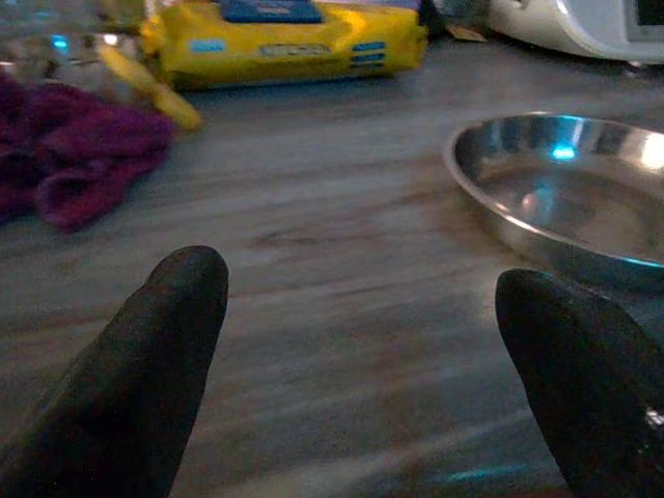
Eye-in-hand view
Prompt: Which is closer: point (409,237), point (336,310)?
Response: point (336,310)

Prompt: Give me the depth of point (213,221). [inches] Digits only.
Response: 8.3

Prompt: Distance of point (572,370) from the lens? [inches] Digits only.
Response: 2.8

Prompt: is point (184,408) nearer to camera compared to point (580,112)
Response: yes

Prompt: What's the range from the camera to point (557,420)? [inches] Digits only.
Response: 3.0

